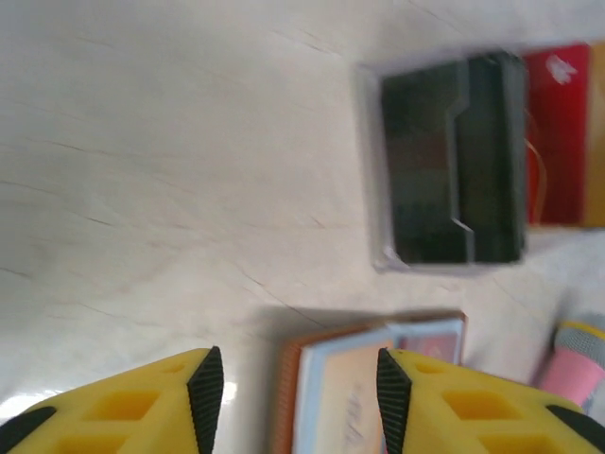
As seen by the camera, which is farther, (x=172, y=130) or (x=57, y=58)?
(x=172, y=130)

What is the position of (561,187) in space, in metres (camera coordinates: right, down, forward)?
(0.131, -0.020, 0.182)

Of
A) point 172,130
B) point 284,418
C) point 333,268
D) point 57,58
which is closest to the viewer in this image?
point 57,58

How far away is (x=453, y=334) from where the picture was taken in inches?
9.21

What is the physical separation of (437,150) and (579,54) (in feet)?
0.259

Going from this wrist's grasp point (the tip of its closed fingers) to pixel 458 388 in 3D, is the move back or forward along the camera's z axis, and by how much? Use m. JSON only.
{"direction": "back", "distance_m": 0.024}

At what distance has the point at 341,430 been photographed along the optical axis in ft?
0.556

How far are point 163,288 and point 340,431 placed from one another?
0.104 metres

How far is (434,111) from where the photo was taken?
0.167 metres

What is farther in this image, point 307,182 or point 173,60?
point 307,182

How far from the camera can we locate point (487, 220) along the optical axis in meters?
0.163

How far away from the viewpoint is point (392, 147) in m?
0.182

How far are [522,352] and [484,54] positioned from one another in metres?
0.265

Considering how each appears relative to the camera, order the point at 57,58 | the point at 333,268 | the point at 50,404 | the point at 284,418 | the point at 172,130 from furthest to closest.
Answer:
the point at 333,268
the point at 284,418
the point at 172,130
the point at 57,58
the point at 50,404

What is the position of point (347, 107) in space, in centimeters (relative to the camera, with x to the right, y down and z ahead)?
(2.4, -5.8, 17.9)

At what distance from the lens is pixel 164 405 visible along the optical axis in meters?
0.063

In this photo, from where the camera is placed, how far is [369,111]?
0.187 metres

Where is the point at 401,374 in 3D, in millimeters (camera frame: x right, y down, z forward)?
(22, 30, 77)

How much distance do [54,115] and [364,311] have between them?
0.162 meters

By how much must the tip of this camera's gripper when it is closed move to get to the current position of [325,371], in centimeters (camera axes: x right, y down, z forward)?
(1.1, 2.6, 6.5)

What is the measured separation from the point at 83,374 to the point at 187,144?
0.088m

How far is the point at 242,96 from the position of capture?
148mm

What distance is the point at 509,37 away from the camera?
0.832ft

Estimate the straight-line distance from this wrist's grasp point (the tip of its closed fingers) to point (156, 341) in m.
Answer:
0.071

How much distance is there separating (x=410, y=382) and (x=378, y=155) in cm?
14.1

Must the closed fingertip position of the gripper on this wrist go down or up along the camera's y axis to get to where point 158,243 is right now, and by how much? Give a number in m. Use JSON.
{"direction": "up", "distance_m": 0.030}

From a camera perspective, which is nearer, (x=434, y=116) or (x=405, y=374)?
(x=405, y=374)
